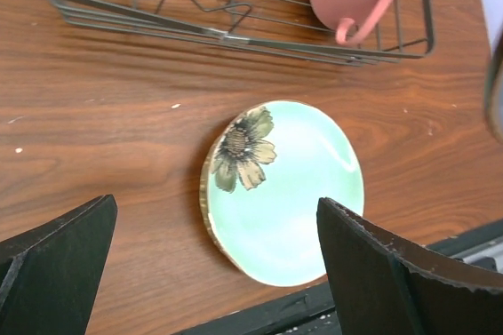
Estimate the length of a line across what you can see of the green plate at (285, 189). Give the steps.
True size ~ 19.6 cm
Opposite edges: (234, 264), (327, 116)
Size in the image = sqrt((327 - 234)**2 + (264 - 116)**2) = 175 px
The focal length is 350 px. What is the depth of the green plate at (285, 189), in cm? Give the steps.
Depth = focal length * true size / size in the image = 350 * 19.6 / 175 = 39.2 cm
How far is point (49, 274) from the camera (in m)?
0.093
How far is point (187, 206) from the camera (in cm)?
36.2
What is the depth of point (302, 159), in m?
0.402
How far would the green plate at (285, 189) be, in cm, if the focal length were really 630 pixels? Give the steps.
Depth = focal length * true size / size in the image = 630 * 19.6 / 175 = 70.6 cm
